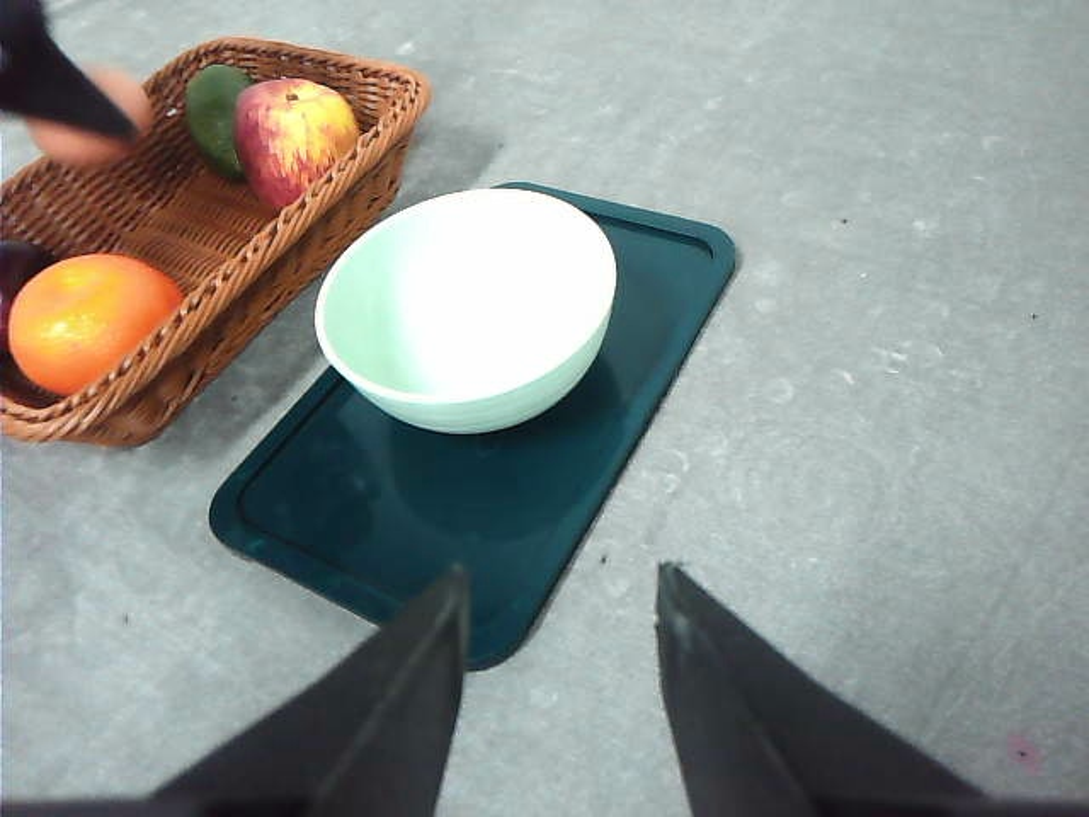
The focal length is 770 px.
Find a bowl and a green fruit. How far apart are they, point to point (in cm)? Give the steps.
Bowl: at (463, 314), depth ≈ 39.5 cm
Green fruit: at (213, 89), depth ≈ 47.0 cm
Difference in the image plane ≈ 21.6 cm
Depth difference = 47.0 - 39.5 = 7.5 cm
Distance = √(difference in the image plane² + depth difference²) = √(21.6² + 7.5²) = 22.9 cm
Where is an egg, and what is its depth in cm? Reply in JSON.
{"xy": [70, 145], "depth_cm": 33.6}
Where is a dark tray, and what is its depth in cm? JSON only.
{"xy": [358, 502], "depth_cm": 34.5}
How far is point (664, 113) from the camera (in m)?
0.51
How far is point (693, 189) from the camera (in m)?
0.46
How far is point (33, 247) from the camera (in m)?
0.40
